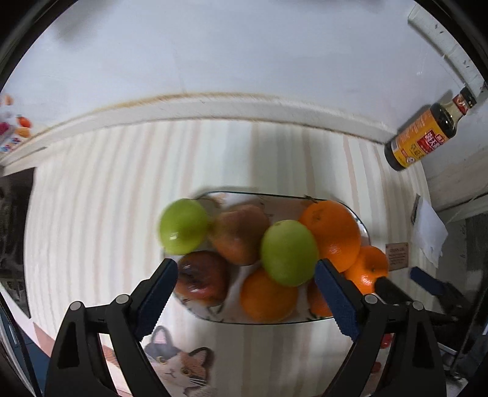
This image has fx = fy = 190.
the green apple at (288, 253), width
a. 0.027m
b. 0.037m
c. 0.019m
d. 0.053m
d
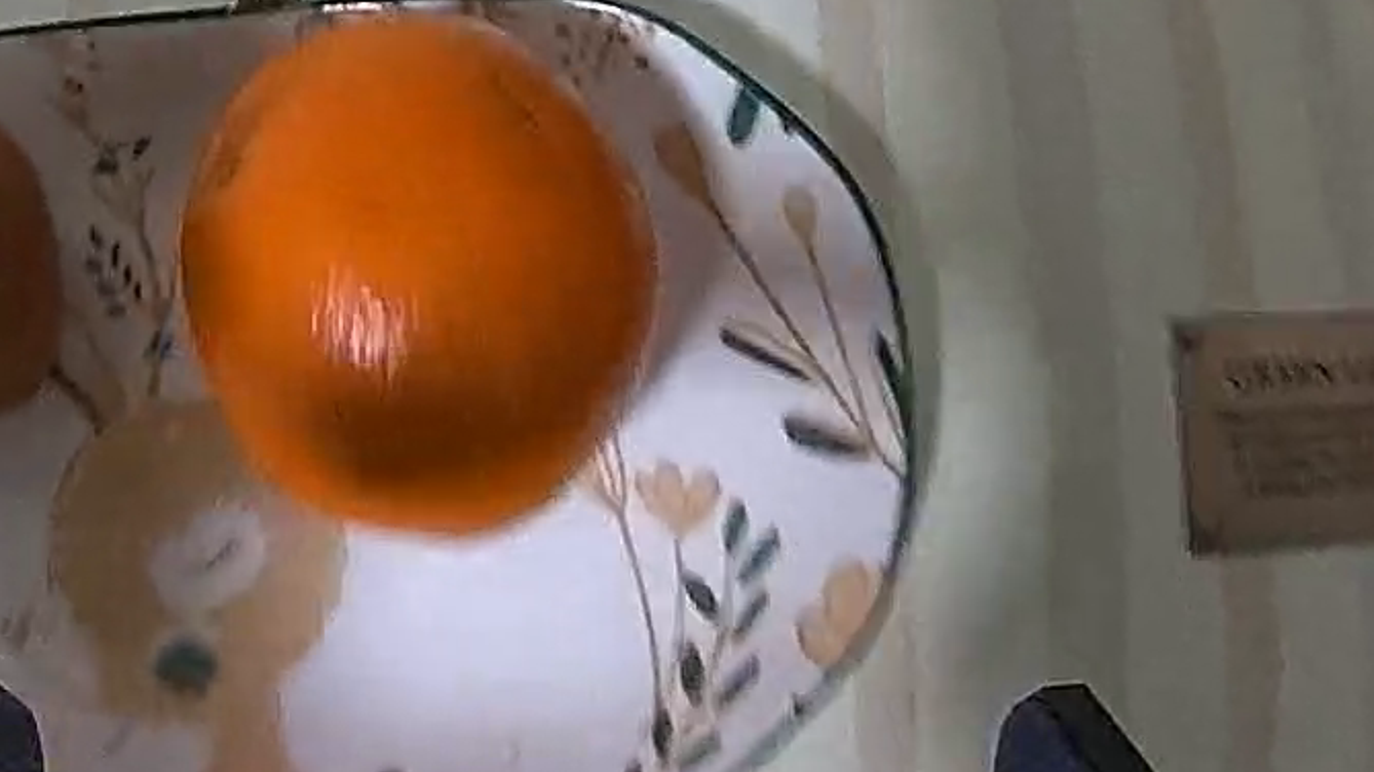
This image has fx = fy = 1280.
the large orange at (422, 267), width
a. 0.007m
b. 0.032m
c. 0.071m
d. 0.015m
c
